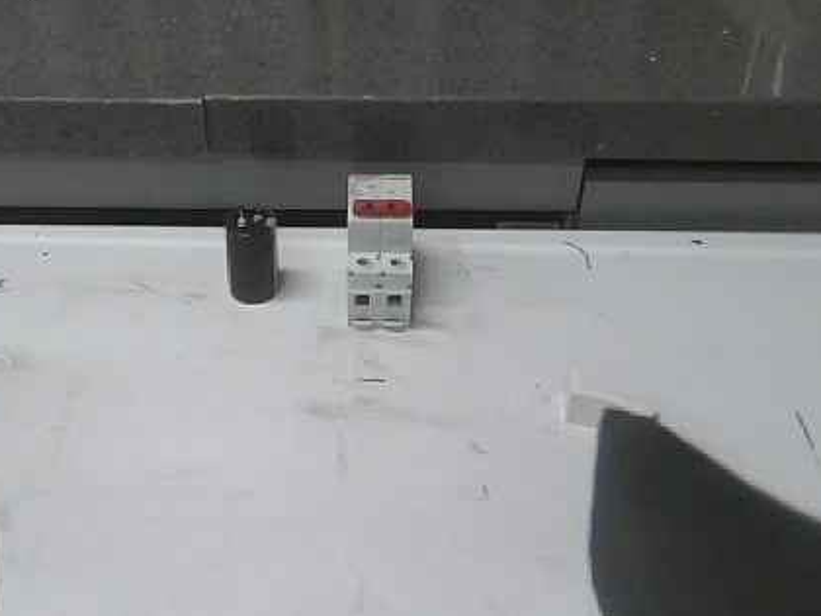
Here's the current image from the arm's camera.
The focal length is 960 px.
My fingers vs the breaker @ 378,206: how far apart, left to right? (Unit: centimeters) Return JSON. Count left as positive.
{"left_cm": -4.8}
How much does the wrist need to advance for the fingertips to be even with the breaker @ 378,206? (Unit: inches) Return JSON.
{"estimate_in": 15.6}
